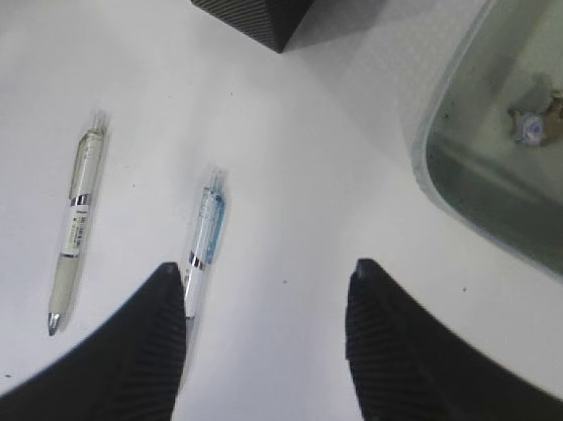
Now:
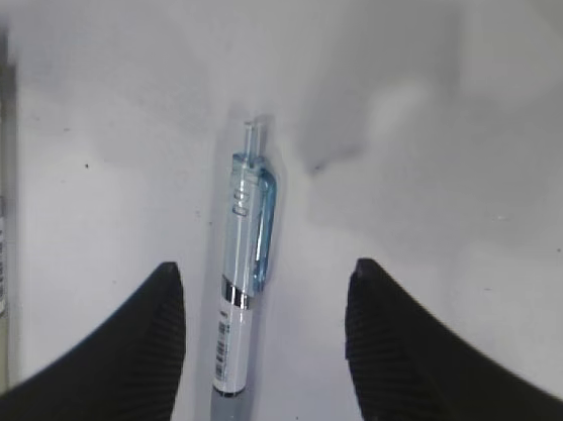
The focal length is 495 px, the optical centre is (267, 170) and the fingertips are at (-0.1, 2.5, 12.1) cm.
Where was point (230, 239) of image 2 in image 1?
[197, 230]
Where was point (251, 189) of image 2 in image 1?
[210, 204]
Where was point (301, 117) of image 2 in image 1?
[241, 171]
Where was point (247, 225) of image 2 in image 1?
[206, 223]
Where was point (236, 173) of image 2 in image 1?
[204, 196]
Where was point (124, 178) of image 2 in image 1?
[150, 194]
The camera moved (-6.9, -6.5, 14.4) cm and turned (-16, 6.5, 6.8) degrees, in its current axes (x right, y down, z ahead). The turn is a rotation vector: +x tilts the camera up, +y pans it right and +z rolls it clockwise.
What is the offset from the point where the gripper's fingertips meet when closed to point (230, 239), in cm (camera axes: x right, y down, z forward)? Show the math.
Match in image 1: (197, 230)
Lens distortion: small
Without the rotation = (197, 230) rotated by (16, -6.5, -6.8) degrees = (138, 102)
Shift in y = 102 - 239 = -137 px
Pixels from centre = 102 - 170 = -68 px
Depth = (focal length · move down - pixels from centre · move ahead) / shift = (495 · (-6.5) - (-68) · 14.4) / (-137) = (-3217.5 - (-979.2)) / (-137) = -2238.3 / (-137) = 16.3 cm
Right of the camera = (x - centre x) · depth / focal length = (230 - 267) · 16.3 / 495 = -1.2 cm
Down from the camera = (y - centre y) · depth / focal length = (239 - 170) · 16.3 / 495 = 2.3 cm
Offset = (right, down, depth) - fingertips = (-1.2, 2.3, 16.3) - (-0.1, 2.5, 12.1) = (-1.1, -0.2, 4.2) cm
Between the fingers? no
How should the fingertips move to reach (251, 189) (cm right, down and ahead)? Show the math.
Match in image 1: (210, 204)
Lens distortion: small
Without the rotation = (210, 204) rotated by (16, -6.5, -6.8) degrees = (146, 74)
Shift in y = 74 - 189 = -115 px
Pixels from centre = 74 - 170 = -96 px
Depth = (focal length · move down - pixels from centre · move ahead) / shift = (495 · (-6.5) - (-96) · 14.4) / (-115) = (-3217.5 - (-1382.4)) / (-115) = -1835.1 / (-115) = 16.0 cm
Right of the camera = (x - centre x) · depth / focal length = (251 - 267) · 16.0 / 495 = -0.5 cm
Down from the camera = (y - centre y) · depth / focal length = (189 - 170) · 16.0 / 495 = 0.6 cm
Offset = (right, down, depth) - fingertips = (-0.5, 0.6, 16.0) - (-0.1, 2.5, 12.1) = (-0.4, -1.9, 3.9) cm
Between the fingers? no
